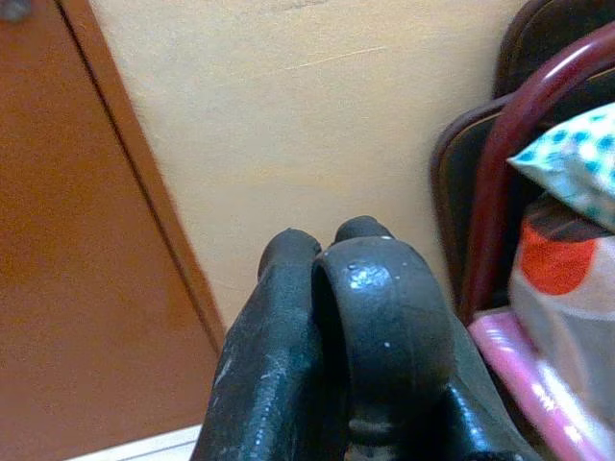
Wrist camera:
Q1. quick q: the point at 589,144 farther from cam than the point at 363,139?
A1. no

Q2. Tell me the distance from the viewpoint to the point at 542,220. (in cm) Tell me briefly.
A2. Somewhere near 48.0 centimeters.

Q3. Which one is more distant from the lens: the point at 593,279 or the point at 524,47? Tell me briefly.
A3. The point at 524,47.

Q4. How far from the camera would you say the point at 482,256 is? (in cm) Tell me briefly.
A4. About 58.3 centimeters.

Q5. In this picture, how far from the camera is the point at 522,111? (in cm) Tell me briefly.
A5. Estimated at 47.6 centimeters.

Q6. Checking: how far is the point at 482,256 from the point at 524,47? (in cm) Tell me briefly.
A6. Estimated: 29.5 centimeters.

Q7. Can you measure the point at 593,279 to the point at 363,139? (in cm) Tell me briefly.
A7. They're about 33.9 centimeters apart.

